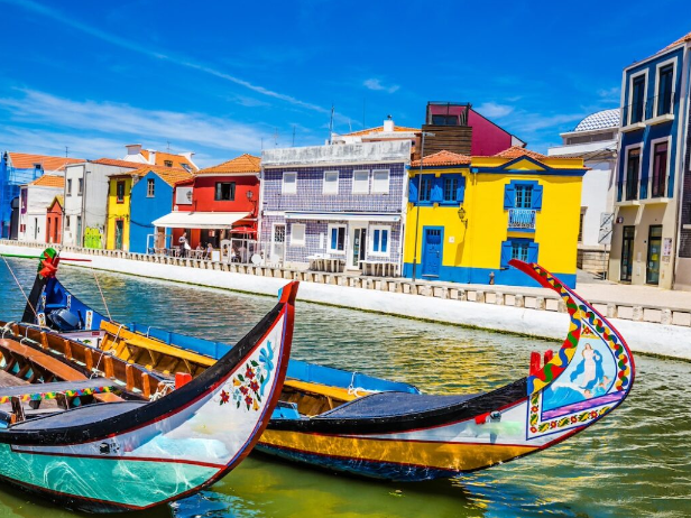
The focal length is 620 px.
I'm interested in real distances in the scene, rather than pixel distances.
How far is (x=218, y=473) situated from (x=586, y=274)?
35.3 metres

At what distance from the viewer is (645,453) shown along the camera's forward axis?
31.6 feet

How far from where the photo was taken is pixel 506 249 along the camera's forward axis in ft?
101

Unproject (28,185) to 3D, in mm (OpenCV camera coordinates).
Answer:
(-31034, -7199, 61695)

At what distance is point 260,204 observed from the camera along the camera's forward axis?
129ft

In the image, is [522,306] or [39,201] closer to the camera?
[522,306]

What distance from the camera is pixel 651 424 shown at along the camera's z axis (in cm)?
1122

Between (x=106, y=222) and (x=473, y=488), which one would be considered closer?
(x=473, y=488)

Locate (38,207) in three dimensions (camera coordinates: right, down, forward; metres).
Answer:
(-29.89, -4.97, 61.36)

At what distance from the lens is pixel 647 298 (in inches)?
996

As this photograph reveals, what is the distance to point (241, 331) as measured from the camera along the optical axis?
65.2ft

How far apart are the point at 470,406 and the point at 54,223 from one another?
58.8 meters

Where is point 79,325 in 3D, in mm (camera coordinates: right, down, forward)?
(-5638, 1413, 13313)

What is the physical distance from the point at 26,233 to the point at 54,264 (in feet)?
181

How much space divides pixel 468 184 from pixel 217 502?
1023 inches

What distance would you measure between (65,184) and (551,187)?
138 feet

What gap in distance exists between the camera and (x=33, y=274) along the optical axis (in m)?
37.6

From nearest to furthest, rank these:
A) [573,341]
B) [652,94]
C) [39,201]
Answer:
[573,341] → [652,94] → [39,201]

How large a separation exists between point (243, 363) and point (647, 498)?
5.70m

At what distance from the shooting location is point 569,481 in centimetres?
843

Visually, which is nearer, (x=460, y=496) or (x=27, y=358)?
(x=460, y=496)

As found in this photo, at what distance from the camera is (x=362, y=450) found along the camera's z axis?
7.66 meters

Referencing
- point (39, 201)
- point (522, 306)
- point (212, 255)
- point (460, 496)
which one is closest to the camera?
point (460, 496)
